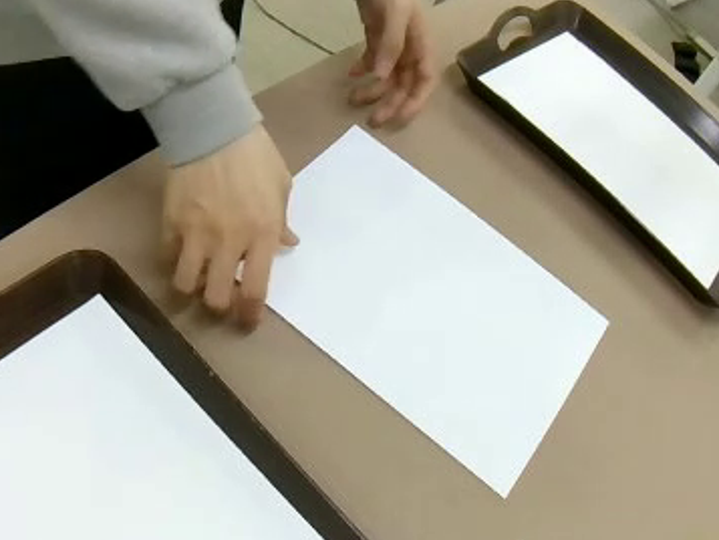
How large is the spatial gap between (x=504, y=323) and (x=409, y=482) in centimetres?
17.0

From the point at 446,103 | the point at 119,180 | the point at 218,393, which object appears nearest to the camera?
the point at 218,393

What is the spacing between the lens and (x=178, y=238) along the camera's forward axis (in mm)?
510

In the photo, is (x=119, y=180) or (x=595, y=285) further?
(x=595, y=285)

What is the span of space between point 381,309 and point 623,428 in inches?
9.07

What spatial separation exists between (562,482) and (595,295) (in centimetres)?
19.1

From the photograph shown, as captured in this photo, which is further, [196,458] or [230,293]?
[230,293]

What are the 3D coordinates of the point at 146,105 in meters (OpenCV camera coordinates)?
(-0.139, -0.112, 0.463)

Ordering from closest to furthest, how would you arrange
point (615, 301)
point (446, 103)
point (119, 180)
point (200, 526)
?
1. point (200, 526)
2. point (119, 180)
3. point (615, 301)
4. point (446, 103)

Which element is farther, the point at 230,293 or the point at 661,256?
the point at 661,256

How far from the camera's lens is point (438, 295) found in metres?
0.60

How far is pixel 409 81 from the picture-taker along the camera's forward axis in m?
0.67

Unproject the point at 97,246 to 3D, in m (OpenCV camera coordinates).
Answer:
(-0.199, -0.021, 0.532)

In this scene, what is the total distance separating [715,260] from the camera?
73.2 cm

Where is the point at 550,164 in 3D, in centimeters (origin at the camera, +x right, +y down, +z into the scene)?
(19.7, -11.1, 73.0)

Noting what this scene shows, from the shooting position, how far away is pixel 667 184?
2.531 ft

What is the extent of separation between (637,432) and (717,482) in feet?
0.33

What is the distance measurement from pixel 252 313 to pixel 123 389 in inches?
4.15

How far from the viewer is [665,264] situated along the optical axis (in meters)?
0.70

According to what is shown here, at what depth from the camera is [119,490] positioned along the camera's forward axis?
1.420ft

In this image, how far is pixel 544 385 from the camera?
581 millimetres

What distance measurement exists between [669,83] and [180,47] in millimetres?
655

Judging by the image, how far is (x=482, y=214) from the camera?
66.2 cm
